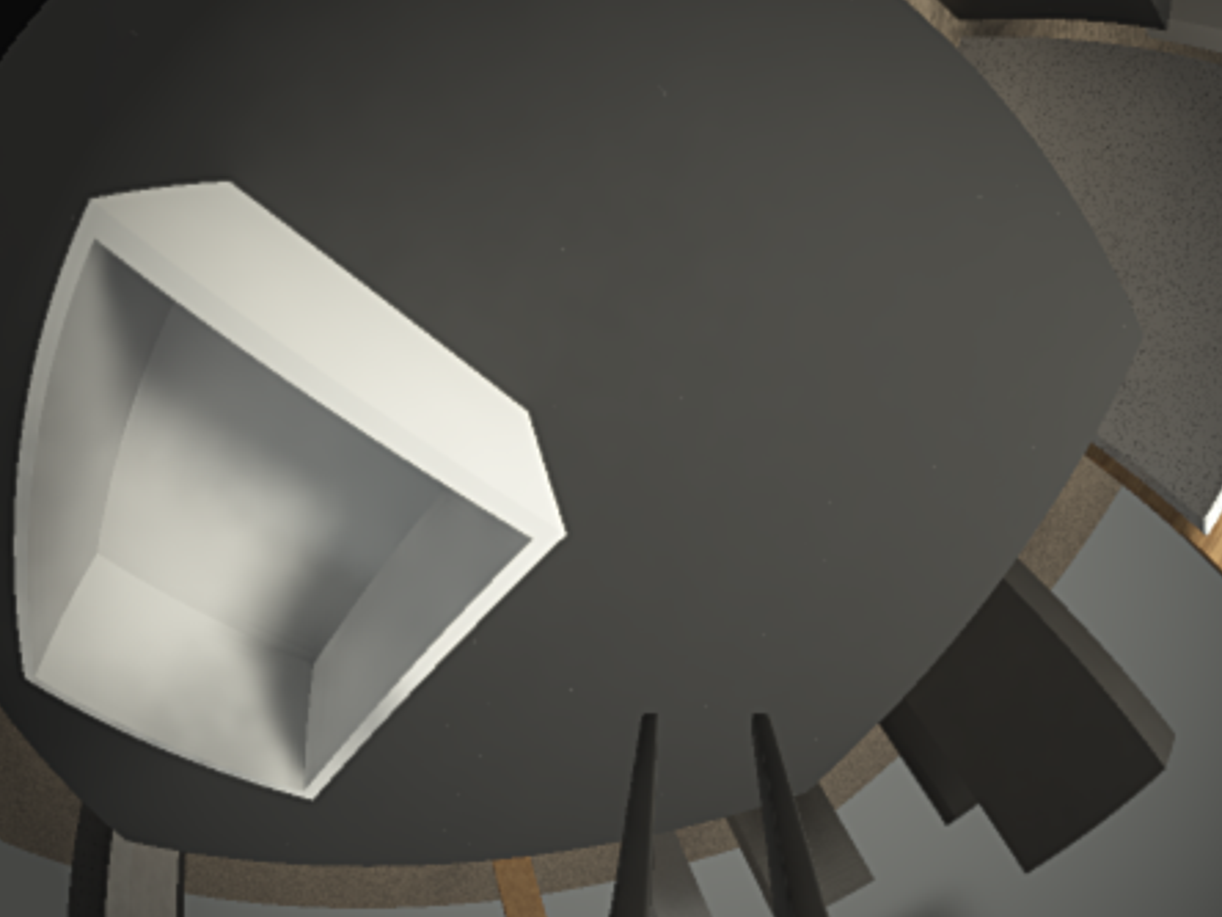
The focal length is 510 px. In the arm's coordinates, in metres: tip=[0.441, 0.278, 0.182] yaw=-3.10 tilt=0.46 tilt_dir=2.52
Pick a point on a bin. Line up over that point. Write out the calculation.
Bin: at (254, 491)
Where the gripper would land: (599, 493)
Error right in the image ≈ -0.132 m
Error up in the image ≈ 0.040 m
Image right, in the arm's axes = (cos(yaw), sin(yaw)) = (cos(-3.10), sin(-3.10)) = (-0.999, -0.042)
Image up, in the arm's axes = (-sin(yaw), cos(yaw)) = (0.042, -0.999)
Move = error right × image right + error up × image up = -0.132 × (-0.999, -0.042) + 0.040 × (0.042, -0.999) = (0.134, -0.034) m
New position = tip + move = (0.441, 0.278) + (0.134, -0.034) = (0.575, 0.244) m
Distance to move = √(0.134² + (-0.034)²) = 0.138 m
Lined up to begin with (within 0.02 m)? 0.138 ≥ 0.02, so no
